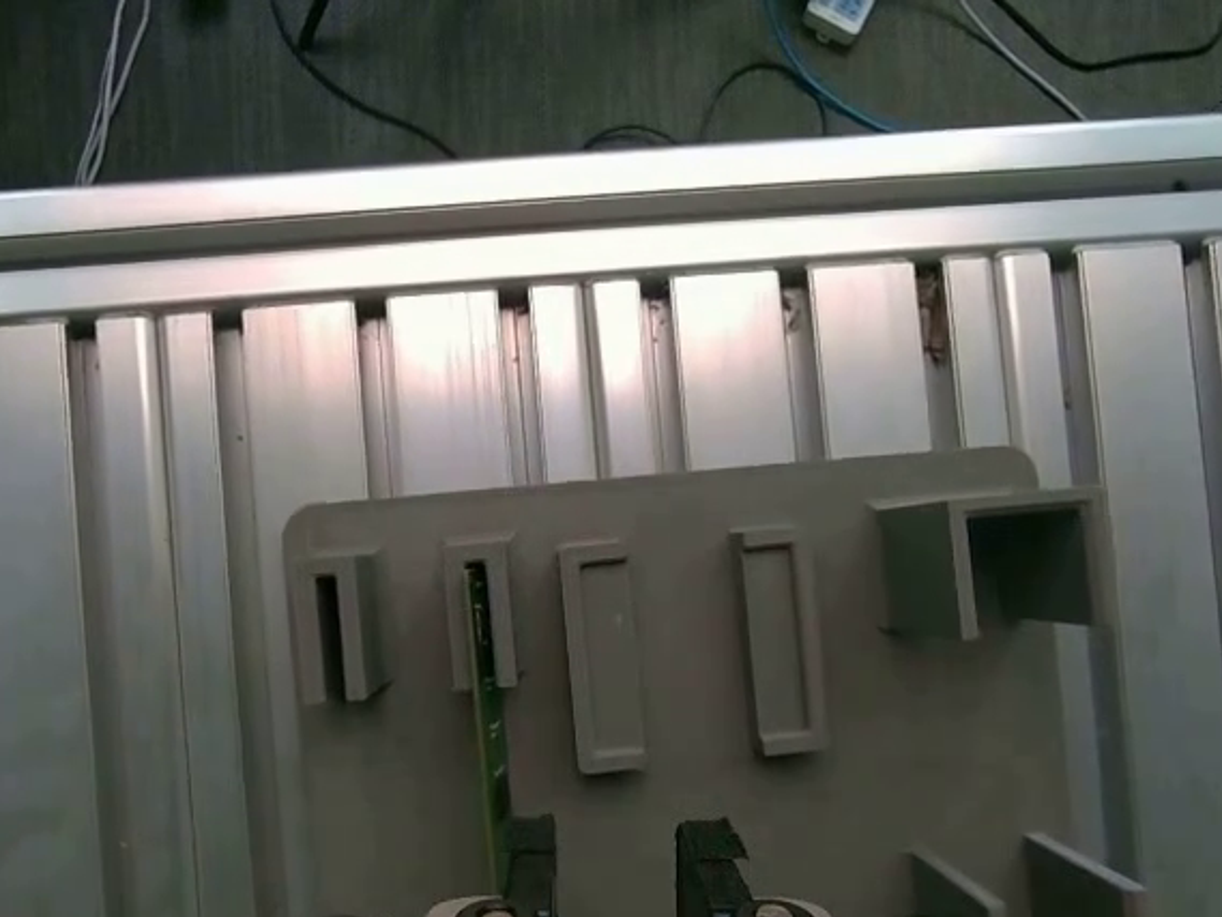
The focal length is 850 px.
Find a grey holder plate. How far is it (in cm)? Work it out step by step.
Location: (703, 653)
Edges: (309, 782), (1060, 717)
Span in the image = √((1060 - 309)² + (782 - 717)²) = 754 px
Physical span ≈ 20.5 cm
Distance from the camera = focal length × physical span / span in the image = 850 × 20.5 / 754 = 23.1 cm
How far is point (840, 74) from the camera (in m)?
1.11
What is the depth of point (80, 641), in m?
0.23
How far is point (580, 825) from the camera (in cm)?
22.6
